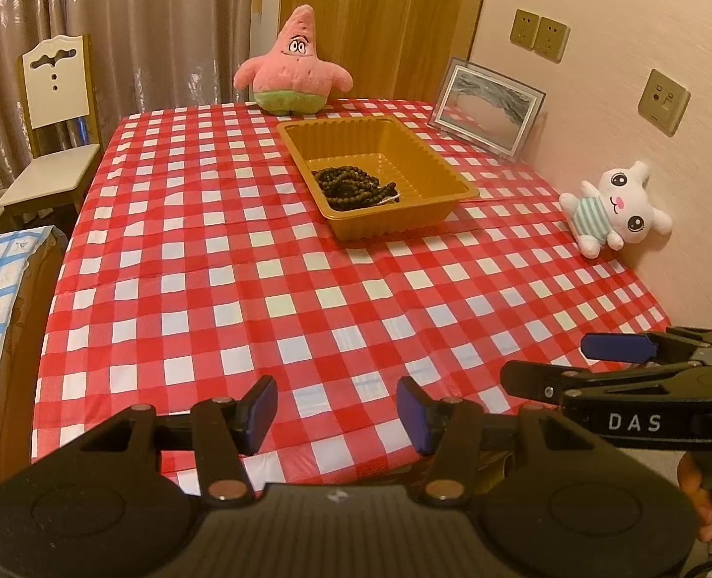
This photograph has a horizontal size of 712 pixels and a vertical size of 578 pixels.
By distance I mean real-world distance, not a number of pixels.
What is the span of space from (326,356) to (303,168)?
9.73 inches

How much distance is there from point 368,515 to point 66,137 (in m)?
1.878

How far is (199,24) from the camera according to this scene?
3.738 ft

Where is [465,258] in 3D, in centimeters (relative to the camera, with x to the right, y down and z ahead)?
(14.2, -4.0, 46.3)

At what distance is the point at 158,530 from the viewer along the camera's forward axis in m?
0.043

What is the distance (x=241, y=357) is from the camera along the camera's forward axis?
31.9cm

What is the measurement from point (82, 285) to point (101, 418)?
173 millimetres

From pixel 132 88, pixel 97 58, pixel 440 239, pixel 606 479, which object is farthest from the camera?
pixel 132 88

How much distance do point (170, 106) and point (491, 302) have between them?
1.613 meters

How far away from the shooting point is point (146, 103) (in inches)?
51.44

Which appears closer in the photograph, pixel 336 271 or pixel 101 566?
pixel 101 566

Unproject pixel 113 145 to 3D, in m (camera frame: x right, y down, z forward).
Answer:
(-0.456, -0.277, 0.554)

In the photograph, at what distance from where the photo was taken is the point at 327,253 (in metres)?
0.433

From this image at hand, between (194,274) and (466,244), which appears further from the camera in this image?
(466,244)

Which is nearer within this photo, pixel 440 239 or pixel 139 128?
pixel 440 239

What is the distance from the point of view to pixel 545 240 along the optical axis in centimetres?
52.6

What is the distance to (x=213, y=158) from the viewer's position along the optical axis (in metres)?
0.554

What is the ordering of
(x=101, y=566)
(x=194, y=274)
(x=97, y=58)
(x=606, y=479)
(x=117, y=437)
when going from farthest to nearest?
(x=97, y=58) > (x=194, y=274) > (x=117, y=437) > (x=606, y=479) > (x=101, y=566)

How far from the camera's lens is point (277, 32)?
2.146 ft

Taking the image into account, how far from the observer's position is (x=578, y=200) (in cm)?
50.8

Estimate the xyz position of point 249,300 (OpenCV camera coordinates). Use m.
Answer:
(-0.108, 0.012, 0.365)

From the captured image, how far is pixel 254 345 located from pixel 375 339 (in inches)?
4.53

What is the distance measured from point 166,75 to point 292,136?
1.220m
